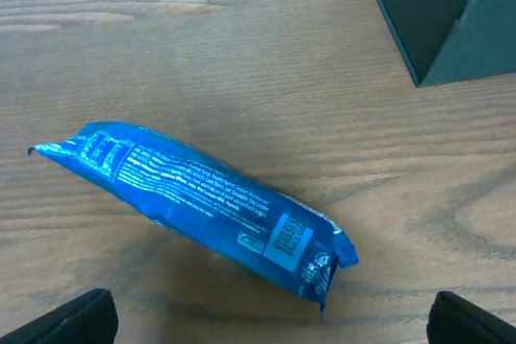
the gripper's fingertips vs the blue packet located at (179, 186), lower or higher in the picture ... lower
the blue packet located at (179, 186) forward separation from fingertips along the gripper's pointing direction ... 8.8 centimeters
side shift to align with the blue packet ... 4.6 centimeters to the left
